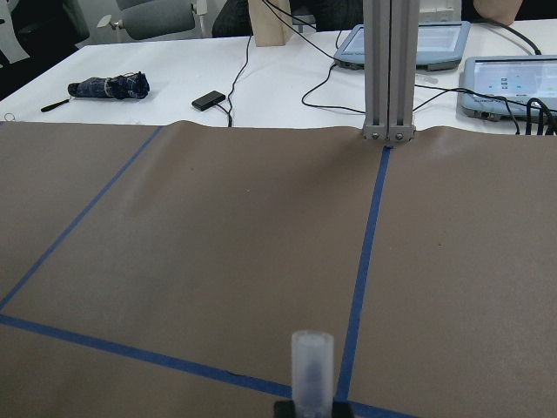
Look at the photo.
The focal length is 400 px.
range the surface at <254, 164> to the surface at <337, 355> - 0.317 m.
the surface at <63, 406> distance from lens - 0.365 m.
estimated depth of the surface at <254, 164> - 0.591 m.
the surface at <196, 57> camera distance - 1.233 m.
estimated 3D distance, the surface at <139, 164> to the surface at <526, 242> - 0.541 m.
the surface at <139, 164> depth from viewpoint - 0.643 m.
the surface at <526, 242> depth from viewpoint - 0.412 m.
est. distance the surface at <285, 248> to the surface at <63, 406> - 0.263 m.
